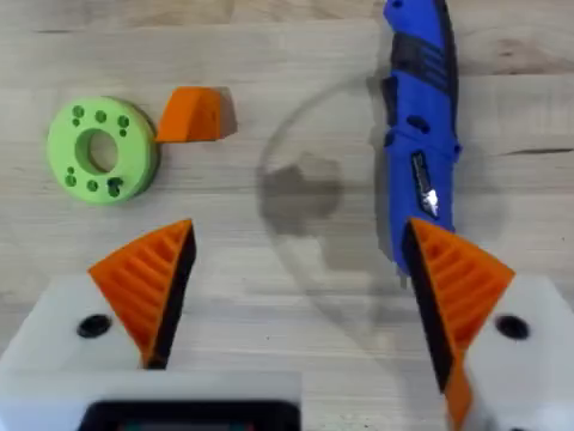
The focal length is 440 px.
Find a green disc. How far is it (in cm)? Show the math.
Position in the image: (97, 114)
Opposite edges: (47, 150), (156, 150)
Size in the image = 156 - 47 = 109 px
Actual size: about 9.1 cm
Depth = focal length * actual size / size in the image = 440 * 9.1 / 109 = 36.7 cm
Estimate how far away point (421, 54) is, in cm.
30.4
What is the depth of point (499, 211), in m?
0.35
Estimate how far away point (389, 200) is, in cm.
36.1
